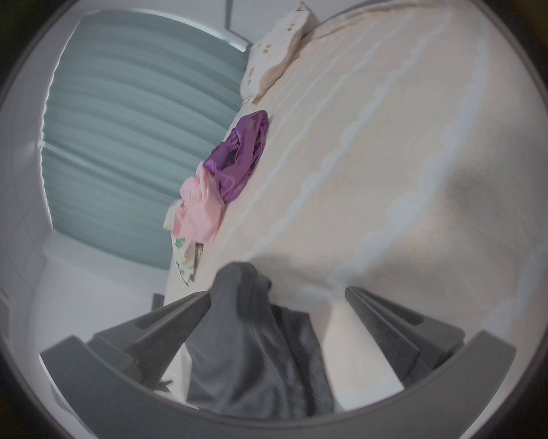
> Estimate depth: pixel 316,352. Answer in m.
Roughly 0.071 m.
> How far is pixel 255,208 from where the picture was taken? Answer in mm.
Roughly 204 mm.
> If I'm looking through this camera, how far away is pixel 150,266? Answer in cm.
Roughly 214.5 cm.
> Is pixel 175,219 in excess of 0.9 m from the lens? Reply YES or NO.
NO.
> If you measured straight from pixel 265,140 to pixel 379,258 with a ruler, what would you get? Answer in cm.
Roughly 26.8 cm.
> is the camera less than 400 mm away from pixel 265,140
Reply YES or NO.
YES.
